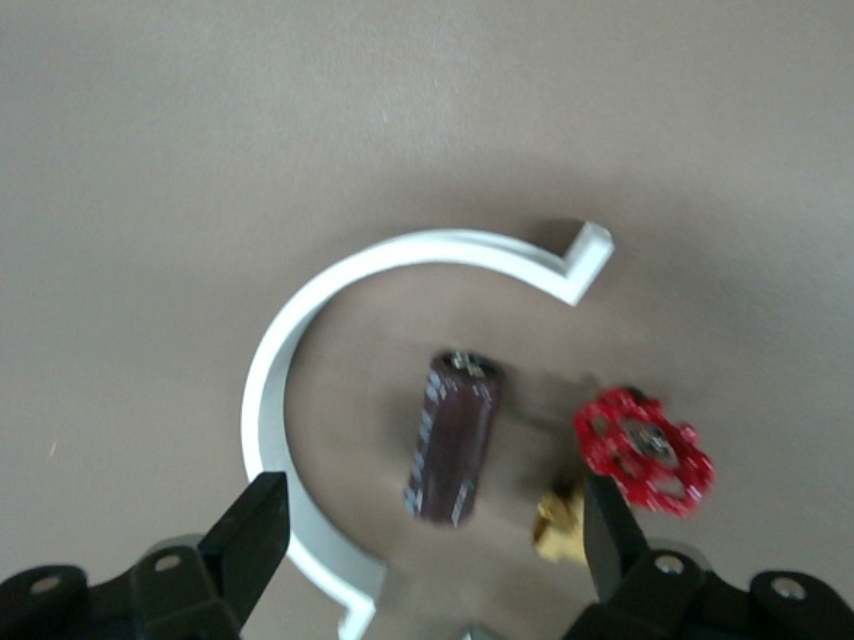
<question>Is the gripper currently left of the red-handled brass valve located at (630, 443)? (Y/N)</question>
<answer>Y</answer>
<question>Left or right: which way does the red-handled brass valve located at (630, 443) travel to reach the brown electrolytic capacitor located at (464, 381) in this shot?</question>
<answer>left</answer>
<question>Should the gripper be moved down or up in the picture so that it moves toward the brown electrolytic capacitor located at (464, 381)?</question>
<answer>up</answer>
